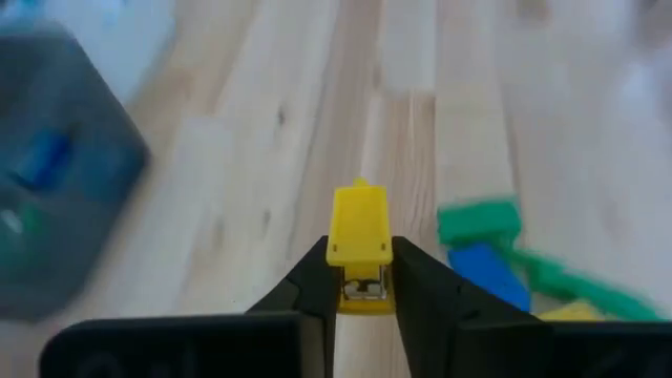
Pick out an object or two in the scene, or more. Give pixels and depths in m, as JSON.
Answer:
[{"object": "small yellow stapler", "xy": [360, 244], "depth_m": 0.090}]

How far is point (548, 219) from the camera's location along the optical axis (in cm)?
17.9

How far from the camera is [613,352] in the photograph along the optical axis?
36mm

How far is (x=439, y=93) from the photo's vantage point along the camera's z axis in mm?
229

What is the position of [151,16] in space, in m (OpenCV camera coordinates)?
(-0.143, -0.135, 0.258)

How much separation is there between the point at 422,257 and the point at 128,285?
0.551ft

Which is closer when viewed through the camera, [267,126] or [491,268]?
[491,268]

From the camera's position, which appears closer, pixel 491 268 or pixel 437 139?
pixel 491 268

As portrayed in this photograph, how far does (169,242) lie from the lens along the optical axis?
19.3 cm

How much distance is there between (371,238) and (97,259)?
17.7 centimetres

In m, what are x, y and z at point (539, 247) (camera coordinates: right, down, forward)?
(0.102, 0.028, 0.172)

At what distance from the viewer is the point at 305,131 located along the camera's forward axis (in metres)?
0.224

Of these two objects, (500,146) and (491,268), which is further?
(500,146)

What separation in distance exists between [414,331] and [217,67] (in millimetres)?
251

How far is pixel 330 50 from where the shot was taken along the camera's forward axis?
26.1 cm

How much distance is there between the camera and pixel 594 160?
7.62 inches

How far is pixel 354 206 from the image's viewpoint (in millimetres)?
103
